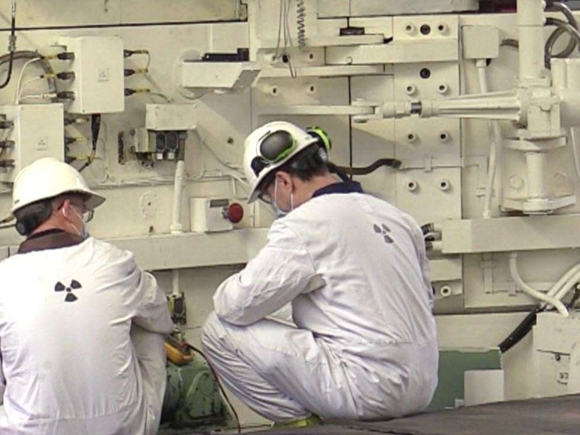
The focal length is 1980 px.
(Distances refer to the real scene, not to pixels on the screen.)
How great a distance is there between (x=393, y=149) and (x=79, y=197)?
1.81 m

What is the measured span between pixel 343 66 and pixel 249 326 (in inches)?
62.5

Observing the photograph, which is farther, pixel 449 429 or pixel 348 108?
pixel 348 108

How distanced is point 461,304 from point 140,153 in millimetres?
1518

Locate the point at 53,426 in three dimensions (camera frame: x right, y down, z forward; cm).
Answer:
(-75, 66, 621)

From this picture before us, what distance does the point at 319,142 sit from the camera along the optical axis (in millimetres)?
6780

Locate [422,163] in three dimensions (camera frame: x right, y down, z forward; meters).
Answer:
(0.54, -0.22, 8.04)

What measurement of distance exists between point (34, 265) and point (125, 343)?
386mm

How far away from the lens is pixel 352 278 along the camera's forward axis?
253 inches

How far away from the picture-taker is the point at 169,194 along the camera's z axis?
25.1ft

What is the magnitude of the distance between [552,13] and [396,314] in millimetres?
2063

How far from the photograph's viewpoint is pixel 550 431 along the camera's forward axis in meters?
5.86

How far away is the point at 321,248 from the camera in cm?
643

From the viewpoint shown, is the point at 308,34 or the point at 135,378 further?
the point at 308,34

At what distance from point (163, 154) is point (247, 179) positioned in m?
0.56

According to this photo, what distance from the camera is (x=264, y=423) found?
7766mm

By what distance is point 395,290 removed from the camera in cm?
648

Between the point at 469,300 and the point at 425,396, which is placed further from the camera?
the point at 469,300

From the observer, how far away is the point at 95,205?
6976 millimetres

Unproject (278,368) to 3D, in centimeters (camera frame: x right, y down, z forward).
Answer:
(-4, 50, 652)

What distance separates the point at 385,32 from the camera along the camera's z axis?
7970 mm
